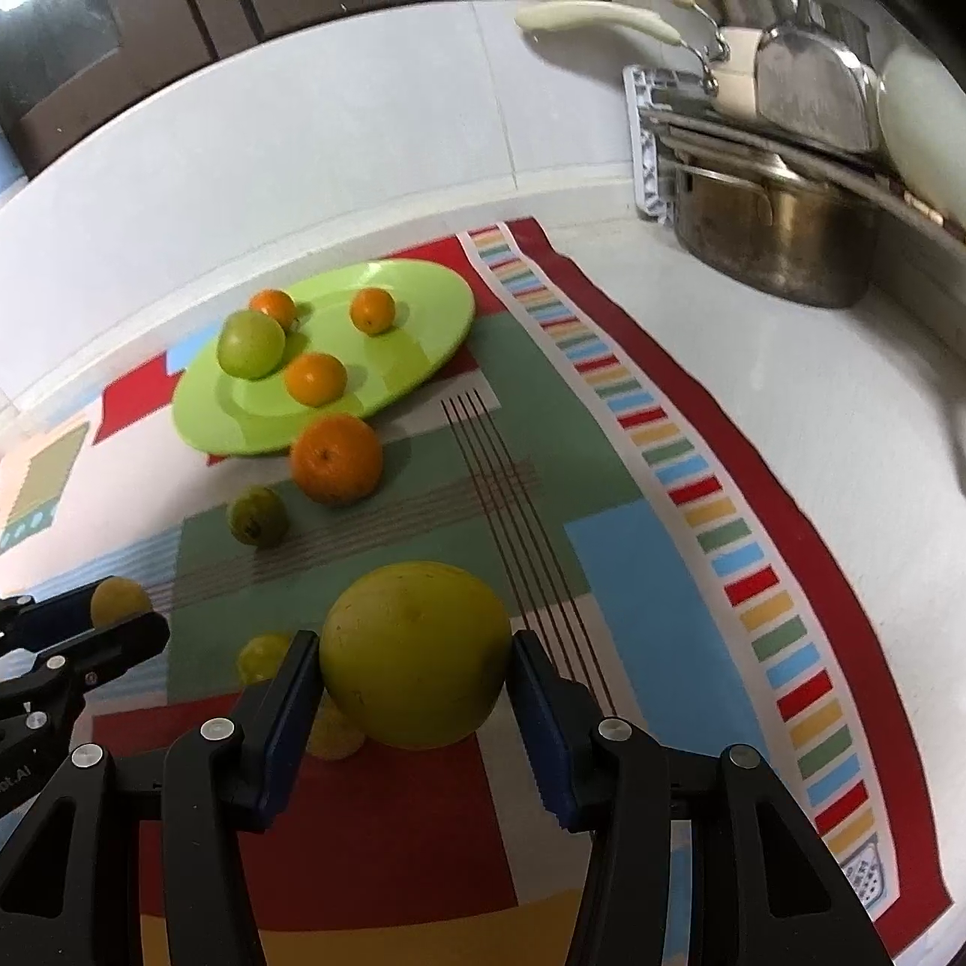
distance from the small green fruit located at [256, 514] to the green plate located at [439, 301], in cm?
18.9 cm
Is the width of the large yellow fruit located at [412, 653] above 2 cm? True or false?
True
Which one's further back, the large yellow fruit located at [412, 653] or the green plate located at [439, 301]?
The green plate
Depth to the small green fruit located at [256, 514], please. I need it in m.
0.200 m
